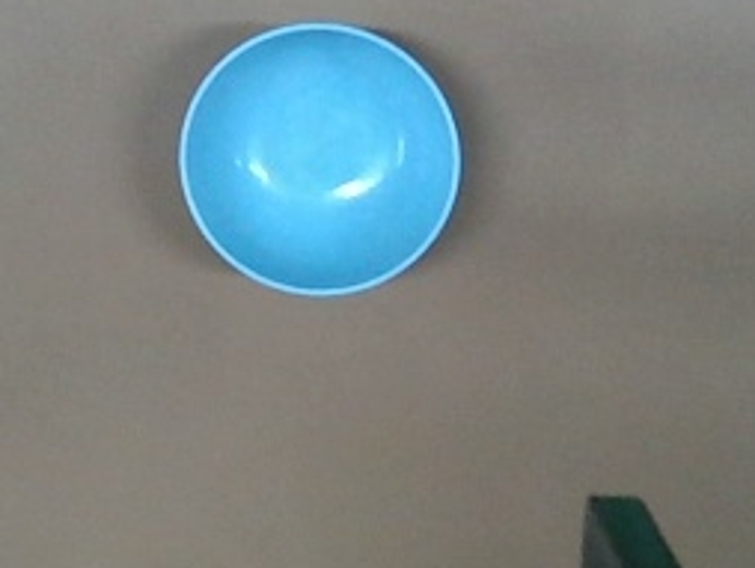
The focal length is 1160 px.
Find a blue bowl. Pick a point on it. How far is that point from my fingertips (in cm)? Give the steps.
Where the fingertips would meet: pixel (246, 558), depth ≈ 16.4 cm
Blue bowl: pixel (319, 153), depth ≈ 60.1 cm
Ahead = object depth - fingertip depth = 60.1 - 16.4 = 43.7 cm
Right of the fingertips ≈ 1.1 cm
Down from the fingertips ≈ -4.7 cm
Straight-line distance = √(ahead² + right² + down²) = √(43.7² + 1.1² + (-4.7)²) = 44.0 cm
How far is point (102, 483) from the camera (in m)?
0.65
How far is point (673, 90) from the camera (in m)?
0.60
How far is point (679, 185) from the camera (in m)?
0.61
